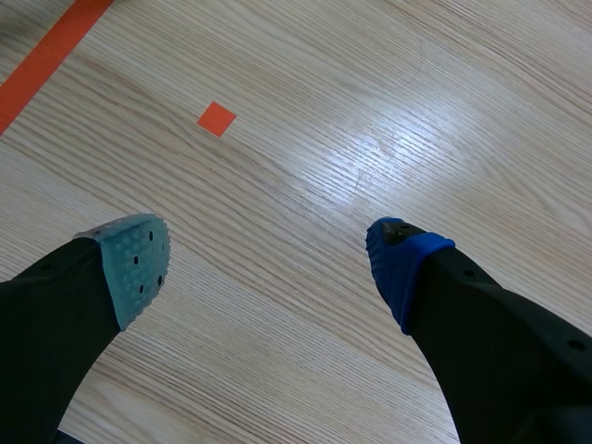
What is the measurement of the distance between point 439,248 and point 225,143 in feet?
0.618

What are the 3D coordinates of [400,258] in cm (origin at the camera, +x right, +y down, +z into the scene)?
(2.9, 1.1, 10.7)

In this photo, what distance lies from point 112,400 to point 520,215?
12.23 inches

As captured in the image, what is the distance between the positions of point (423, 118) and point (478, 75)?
7.0 centimetres

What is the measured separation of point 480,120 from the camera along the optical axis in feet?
0.941

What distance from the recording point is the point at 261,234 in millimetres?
246

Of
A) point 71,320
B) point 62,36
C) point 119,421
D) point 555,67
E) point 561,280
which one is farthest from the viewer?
point 555,67

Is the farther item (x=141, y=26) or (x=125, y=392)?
(x=141, y=26)

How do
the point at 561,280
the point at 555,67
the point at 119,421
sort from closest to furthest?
the point at 119,421, the point at 561,280, the point at 555,67

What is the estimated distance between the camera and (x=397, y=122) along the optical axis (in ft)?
0.901

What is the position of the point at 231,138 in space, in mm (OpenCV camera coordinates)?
(-49, -58, 254)

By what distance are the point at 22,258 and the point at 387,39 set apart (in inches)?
11.88

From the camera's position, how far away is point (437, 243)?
0.099m

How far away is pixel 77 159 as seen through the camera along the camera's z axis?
0.763ft

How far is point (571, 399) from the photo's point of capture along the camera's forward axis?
0.058m

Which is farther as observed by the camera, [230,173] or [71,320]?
[230,173]

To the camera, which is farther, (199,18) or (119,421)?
(199,18)

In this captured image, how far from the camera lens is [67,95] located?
23.8 cm

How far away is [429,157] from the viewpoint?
0.898 ft

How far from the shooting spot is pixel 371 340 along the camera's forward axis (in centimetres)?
24.7

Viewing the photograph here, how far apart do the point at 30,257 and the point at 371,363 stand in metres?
0.227

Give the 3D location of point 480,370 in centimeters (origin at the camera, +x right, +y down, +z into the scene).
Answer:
(4.0, 3.3, 7.9)

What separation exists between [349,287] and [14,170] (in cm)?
22.9
